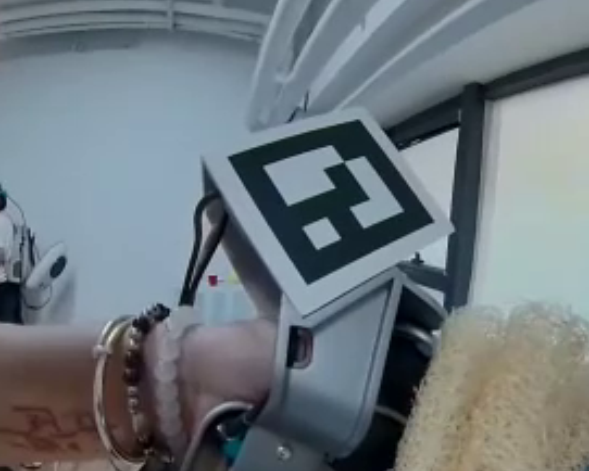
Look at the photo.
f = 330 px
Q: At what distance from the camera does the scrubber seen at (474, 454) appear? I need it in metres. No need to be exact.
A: ~0.06 metres.
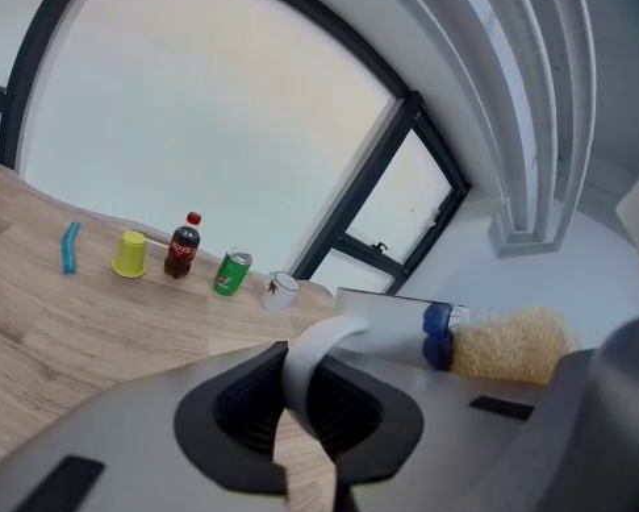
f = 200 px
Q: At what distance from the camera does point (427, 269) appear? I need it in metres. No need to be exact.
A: ~1.48 metres.
